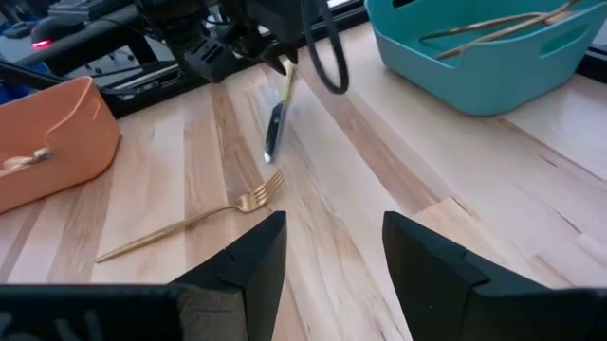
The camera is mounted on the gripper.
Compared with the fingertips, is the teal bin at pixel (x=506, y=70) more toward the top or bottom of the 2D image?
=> Top.
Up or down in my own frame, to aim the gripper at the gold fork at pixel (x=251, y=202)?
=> Down.
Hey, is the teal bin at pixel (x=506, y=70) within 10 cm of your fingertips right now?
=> Nope.
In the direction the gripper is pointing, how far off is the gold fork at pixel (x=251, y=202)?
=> About 15.9 cm.
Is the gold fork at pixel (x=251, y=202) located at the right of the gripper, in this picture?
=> Nope.
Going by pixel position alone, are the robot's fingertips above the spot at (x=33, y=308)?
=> Yep.
